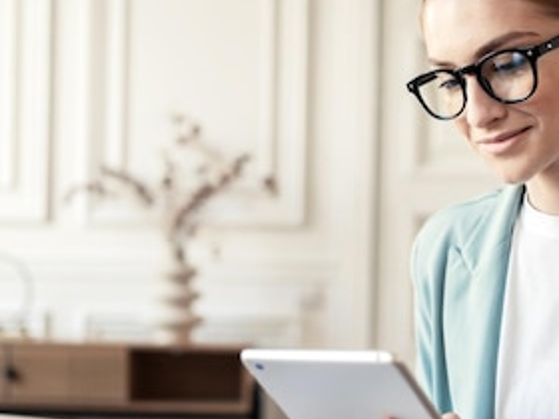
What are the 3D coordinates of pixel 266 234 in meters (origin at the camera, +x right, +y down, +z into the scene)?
(-0.04, 0.08, 3.91)

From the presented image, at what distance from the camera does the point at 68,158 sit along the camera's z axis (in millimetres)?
3968

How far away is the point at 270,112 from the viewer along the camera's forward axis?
3921mm

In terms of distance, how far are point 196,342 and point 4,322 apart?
2.29 ft

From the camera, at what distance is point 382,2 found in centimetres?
394

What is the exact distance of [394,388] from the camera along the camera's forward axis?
0.98 metres

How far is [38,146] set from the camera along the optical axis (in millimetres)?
3961

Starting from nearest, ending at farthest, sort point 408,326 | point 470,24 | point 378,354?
point 378,354
point 470,24
point 408,326

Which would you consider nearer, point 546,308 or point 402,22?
point 546,308

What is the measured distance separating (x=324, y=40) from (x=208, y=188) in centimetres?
60

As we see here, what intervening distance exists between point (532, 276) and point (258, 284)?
96.1 inches

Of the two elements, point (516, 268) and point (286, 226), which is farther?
point (286, 226)

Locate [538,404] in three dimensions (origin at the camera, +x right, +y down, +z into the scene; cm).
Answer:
(29, 22, 141)

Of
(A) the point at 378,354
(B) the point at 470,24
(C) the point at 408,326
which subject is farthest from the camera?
(C) the point at 408,326

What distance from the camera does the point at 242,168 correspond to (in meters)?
3.89

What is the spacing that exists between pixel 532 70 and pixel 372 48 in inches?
103

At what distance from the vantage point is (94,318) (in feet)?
12.8

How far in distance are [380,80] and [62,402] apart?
1.37m

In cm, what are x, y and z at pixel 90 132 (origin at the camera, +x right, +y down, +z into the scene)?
(-58, -24, 395)

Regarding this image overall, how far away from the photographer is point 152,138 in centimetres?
395

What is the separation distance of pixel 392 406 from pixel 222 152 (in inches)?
116

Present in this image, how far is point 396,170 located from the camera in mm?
3898

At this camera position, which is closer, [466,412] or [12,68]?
[466,412]
